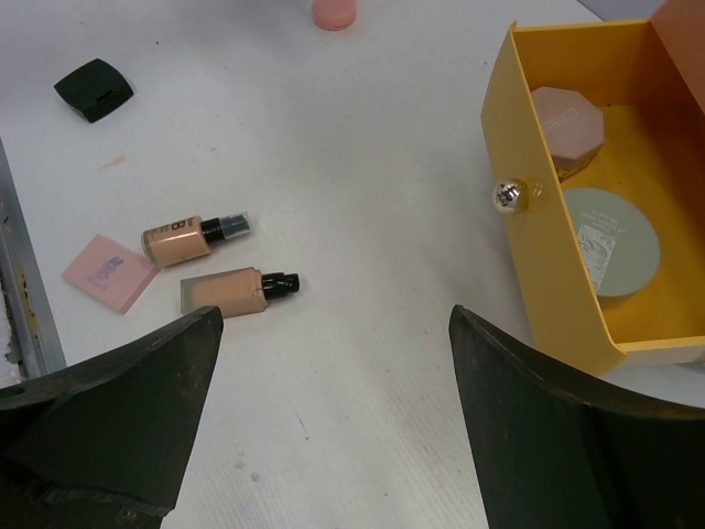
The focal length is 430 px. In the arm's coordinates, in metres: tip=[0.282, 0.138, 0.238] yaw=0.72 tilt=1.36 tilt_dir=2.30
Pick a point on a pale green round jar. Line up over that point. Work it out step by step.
Pale green round jar: at (611, 241)
Going straight down, the gripper lands at: (348, 417)
Offset right in the image ≈ 0.163 m
Offset up in the image ≈ 0.084 m
Image right, in the arm's axes = (cos(yaw), sin(yaw)) = (cos(0.72), sin(0.72)) = (0.752, 0.659)
Image up, in the arm's axes = (-sin(yaw), cos(yaw)) = (-0.659, 0.752)
Move = offset right * image right + offset up * image up = 0.163 * (0.752, 0.659) + 0.084 * (-0.659, 0.752) = (0.067, 0.171) m
Goal = tip + move = (0.282, 0.138) + (0.067, 0.171) = (0.349, 0.309) m
Length of the move = sqrt(0.067^2 + 0.171^2) = 0.184 m
Lined up already (within 0.02 m)? 0.184 >= 0.02, so no
